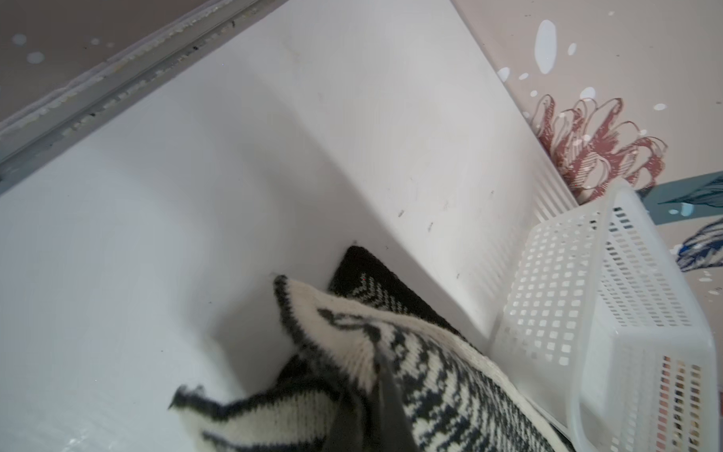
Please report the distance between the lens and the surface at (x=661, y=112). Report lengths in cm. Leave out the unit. 34.8
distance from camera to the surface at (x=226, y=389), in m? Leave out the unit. 0.187
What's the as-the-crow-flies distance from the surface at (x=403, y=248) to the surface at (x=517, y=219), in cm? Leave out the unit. 20.0
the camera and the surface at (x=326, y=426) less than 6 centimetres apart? nope
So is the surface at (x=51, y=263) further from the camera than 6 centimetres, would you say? yep
